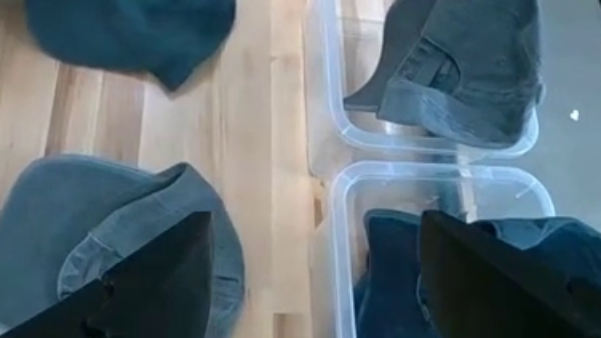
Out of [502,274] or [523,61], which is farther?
[523,61]

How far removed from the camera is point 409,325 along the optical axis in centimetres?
45.2

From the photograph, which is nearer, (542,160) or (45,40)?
(45,40)

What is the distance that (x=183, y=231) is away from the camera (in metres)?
0.094

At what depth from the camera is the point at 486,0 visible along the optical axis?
45.5 centimetres

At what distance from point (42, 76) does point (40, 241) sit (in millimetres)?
173

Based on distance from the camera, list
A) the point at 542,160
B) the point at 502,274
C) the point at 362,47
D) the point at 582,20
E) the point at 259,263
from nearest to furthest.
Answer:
the point at 502,274
the point at 259,263
the point at 362,47
the point at 542,160
the point at 582,20

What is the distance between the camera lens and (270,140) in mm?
552

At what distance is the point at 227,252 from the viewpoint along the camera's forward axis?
1.610 ft

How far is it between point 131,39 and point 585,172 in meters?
1.624

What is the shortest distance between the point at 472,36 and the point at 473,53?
0.017 metres

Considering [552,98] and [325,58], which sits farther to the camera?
[552,98]

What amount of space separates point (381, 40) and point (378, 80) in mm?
68

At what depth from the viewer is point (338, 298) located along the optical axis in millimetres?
364

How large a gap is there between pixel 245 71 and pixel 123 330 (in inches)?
20.81

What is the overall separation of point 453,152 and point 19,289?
377 mm

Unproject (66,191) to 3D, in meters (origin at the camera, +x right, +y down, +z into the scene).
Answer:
(-0.208, 0.020, 0.453)

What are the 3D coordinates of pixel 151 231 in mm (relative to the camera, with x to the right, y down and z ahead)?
(-132, 55, 456)

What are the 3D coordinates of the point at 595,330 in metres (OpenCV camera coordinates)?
(0.034, 0.019, 0.062)

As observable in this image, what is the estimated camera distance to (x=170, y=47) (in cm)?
52.2

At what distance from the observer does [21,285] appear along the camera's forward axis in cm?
43.4

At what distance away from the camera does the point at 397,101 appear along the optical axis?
1.339 ft

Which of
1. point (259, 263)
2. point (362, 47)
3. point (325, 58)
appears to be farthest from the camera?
point (362, 47)
